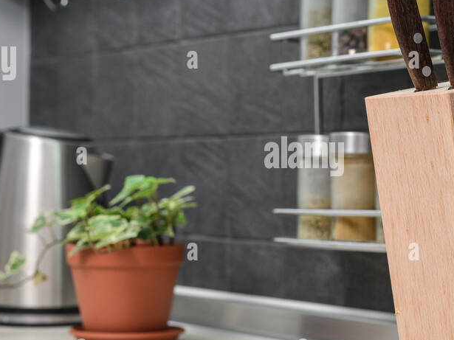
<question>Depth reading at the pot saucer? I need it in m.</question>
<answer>1.59 meters</answer>
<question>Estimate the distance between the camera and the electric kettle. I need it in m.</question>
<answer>1.73 meters</answer>
